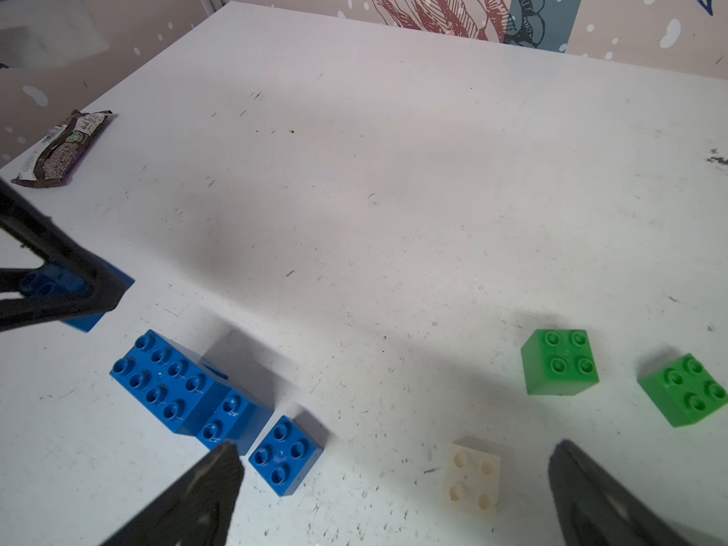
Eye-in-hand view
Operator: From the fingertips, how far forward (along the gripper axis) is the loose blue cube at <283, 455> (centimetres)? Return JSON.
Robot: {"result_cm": 6.9}
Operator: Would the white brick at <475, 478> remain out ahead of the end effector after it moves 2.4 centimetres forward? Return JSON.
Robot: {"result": true}
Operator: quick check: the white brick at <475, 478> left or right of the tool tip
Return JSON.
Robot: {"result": "right"}
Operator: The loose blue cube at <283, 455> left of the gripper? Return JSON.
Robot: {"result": true}
